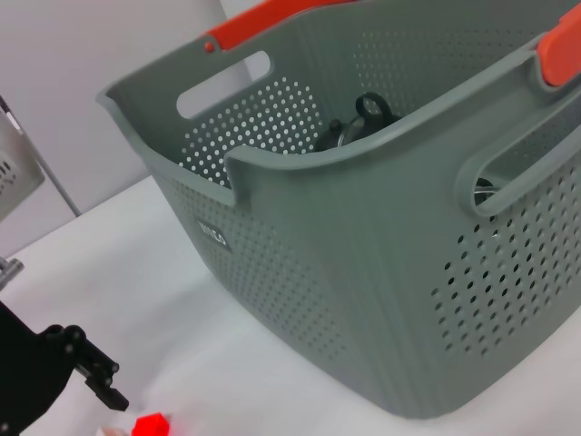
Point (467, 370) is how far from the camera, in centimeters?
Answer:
30.5 cm
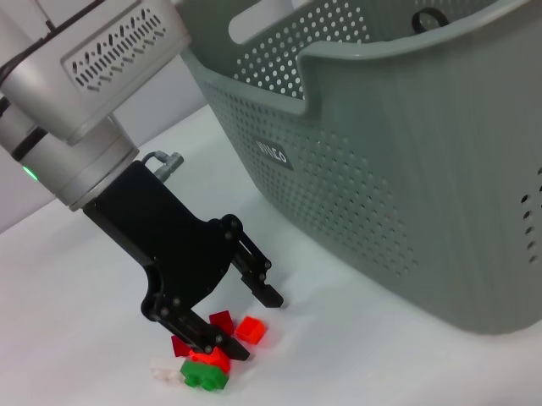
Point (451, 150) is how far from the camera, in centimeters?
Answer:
20.9 cm
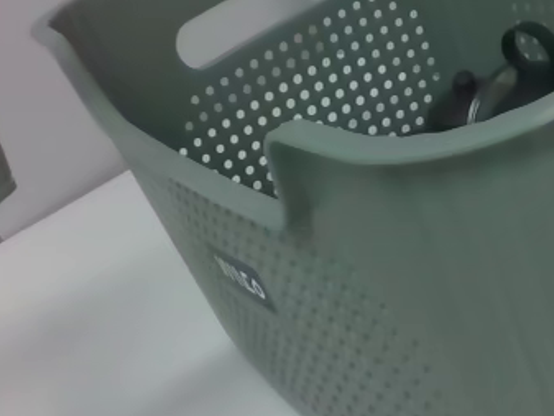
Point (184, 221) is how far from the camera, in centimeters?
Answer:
43.3 cm
